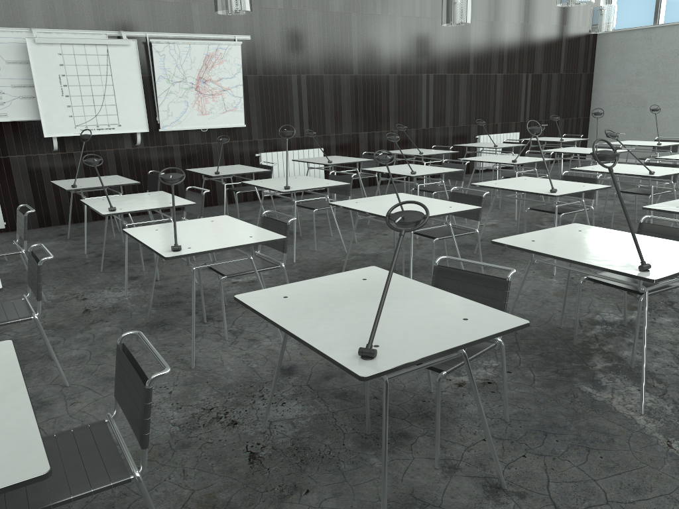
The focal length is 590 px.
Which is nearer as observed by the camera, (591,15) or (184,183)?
(184,183)

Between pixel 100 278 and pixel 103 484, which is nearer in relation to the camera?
pixel 103 484

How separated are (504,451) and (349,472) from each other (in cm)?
65

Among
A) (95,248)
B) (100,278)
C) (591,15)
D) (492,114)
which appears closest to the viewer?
(100,278)

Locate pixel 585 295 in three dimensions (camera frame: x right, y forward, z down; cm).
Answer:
(174, 418, 29)

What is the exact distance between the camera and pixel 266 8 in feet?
26.7

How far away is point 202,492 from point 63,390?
1.23 metres

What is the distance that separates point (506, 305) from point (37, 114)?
6.36m

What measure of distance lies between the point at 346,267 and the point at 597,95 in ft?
31.2

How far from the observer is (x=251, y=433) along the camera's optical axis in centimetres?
259

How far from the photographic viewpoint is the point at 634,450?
7.80ft

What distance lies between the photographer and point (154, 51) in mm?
7291

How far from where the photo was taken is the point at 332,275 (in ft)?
8.44

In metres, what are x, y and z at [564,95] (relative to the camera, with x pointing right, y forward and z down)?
(4.53, 11.84, -3.20)

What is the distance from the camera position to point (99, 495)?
87.3 inches

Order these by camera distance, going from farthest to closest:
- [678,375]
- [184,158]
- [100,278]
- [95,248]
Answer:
[184,158] > [95,248] > [100,278] > [678,375]

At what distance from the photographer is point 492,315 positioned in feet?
6.73

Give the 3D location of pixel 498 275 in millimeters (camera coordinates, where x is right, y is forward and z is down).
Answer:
(1274, 4698, 167)

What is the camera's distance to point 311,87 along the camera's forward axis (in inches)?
344

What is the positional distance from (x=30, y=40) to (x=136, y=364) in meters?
6.14

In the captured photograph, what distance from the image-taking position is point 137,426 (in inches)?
65.8

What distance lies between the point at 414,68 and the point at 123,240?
5.75 m

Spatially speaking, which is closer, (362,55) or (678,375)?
(678,375)
